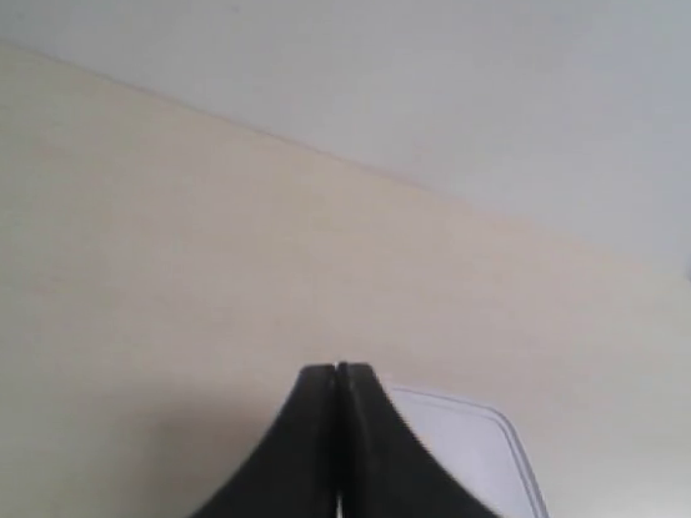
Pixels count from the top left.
<question>Should you shift left or right to be lined up with the white container at (x=472, y=459)?</question>
<answer>right</answer>
<question>up or down in the cam view to aim at the white container at (x=472, y=459)</question>
<answer>down</answer>
<question>Moving forward 0.4 m along where it's aimed, does the hand stay short of the white container at (x=472, y=459)?</question>
<answer>no</answer>
